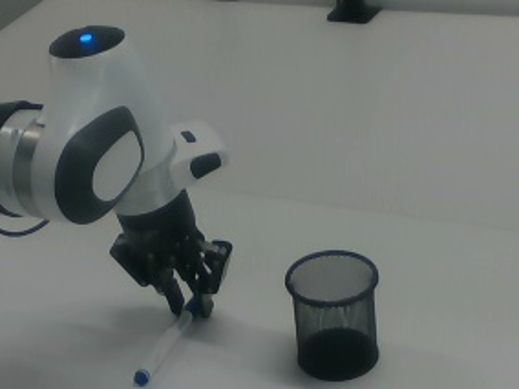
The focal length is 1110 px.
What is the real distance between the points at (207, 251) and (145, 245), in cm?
6.6
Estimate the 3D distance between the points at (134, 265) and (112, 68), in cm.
28.1
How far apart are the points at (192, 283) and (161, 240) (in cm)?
8.6
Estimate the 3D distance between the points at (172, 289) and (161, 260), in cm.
5.9
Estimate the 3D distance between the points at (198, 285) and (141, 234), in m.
0.103
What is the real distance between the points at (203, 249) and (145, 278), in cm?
9.4
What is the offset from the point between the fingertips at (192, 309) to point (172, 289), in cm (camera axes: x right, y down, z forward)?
-2.2, -2.3, -1.3
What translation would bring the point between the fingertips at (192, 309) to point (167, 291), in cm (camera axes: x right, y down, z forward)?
-2.8, -2.1, -2.1
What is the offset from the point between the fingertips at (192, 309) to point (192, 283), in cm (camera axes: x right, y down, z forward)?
0.0, -3.0, -5.3
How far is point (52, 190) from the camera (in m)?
0.933
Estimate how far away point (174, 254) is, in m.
1.128
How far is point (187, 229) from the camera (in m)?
1.107
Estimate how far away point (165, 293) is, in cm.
119.3
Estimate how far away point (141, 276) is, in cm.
118.6
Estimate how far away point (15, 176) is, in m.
0.948
